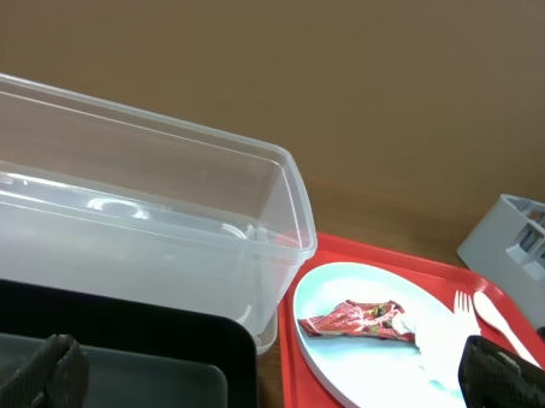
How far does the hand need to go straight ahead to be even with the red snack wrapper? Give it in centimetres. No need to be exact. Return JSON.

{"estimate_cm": 20}

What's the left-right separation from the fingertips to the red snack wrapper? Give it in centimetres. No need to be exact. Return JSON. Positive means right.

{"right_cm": 7}

